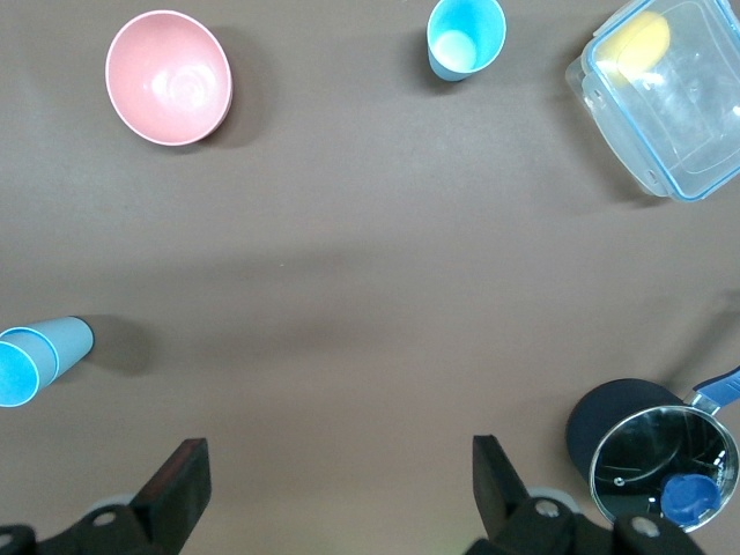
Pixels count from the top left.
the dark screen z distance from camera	no dark screen in view
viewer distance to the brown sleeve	not found
black pot position in the image	(653, 451)
